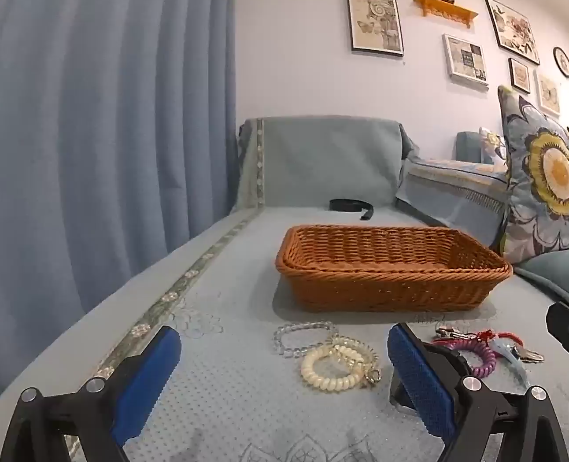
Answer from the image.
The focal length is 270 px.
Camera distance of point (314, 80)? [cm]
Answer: 129.7
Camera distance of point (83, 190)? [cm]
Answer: 41.6
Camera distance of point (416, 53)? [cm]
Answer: 118.9
